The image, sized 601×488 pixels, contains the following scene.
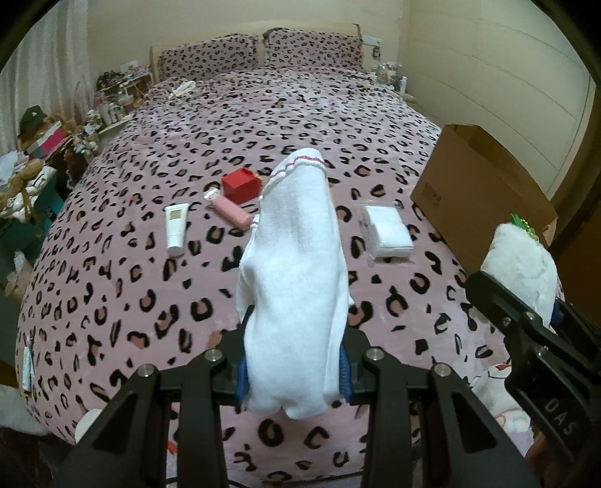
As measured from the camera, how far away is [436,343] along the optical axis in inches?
10.01

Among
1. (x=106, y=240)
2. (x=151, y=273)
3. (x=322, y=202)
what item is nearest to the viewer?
(x=322, y=202)

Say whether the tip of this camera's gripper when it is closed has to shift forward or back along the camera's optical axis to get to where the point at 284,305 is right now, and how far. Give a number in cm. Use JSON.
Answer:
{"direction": "back", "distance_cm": 5.0}

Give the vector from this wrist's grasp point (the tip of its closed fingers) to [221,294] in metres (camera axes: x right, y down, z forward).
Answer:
(-0.098, 0.023, 0.166)

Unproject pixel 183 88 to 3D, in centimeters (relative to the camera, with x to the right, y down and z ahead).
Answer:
(-63.4, -92.9, 96.6)

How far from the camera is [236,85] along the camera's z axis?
3.088 ft

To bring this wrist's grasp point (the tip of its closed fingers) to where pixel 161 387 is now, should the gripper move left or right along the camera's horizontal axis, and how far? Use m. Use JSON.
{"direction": "left", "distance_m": 0.046}

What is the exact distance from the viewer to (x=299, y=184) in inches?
4.07

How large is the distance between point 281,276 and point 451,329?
12.16 inches

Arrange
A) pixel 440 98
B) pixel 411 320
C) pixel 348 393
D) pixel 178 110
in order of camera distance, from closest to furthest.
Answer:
pixel 348 393 → pixel 411 320 → pixel 178 110 → pixel 440 98

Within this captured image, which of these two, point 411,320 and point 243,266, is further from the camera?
point 411,320

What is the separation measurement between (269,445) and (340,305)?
0.233 m

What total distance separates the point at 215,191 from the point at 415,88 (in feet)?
6.246

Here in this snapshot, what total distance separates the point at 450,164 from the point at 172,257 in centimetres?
45.0

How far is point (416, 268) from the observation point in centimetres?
31.4

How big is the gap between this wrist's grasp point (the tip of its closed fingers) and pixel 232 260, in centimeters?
21.3

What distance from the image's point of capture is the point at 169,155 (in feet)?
1.651

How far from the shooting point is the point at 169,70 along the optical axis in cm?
109.8

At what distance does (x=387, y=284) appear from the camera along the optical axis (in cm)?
30.2

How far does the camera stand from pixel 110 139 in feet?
3.786

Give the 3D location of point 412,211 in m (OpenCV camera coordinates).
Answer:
(0.212, -0.071, 0.373)

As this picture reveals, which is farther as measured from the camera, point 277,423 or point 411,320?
point 411,320

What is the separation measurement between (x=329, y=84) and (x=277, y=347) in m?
1.207

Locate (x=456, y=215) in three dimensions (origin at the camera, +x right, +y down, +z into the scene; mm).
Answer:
(257, -57, 297)

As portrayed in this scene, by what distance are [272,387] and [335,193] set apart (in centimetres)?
36.4

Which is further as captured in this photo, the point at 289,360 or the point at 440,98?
the point at 440,98

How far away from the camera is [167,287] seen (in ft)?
0.987
